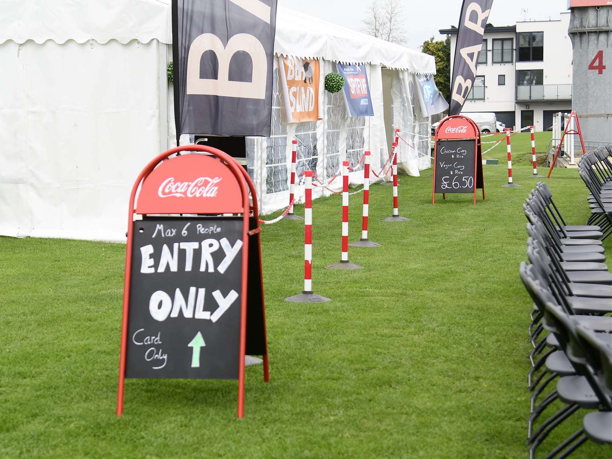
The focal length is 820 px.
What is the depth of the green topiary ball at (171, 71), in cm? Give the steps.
Opposite edges: (170, 61), (170, 84)
Real size ≈ 28.4 cm
Apparent size = 84 - 61 = 23 px
Depth = focal length × real size / apparent size = 820 × 28.4 / 23 = 1012.5 cm
